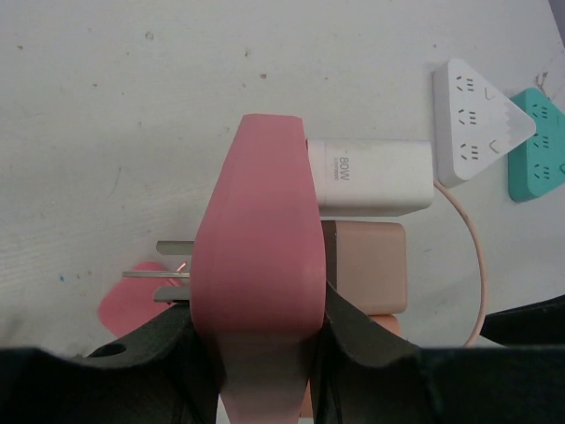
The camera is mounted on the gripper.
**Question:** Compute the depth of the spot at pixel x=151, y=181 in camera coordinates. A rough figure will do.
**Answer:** ~30 cm

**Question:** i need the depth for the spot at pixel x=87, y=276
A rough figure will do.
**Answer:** ~27 cm

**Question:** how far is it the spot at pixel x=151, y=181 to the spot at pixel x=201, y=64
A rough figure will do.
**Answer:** ~12 cm

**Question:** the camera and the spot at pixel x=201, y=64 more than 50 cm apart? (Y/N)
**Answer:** N

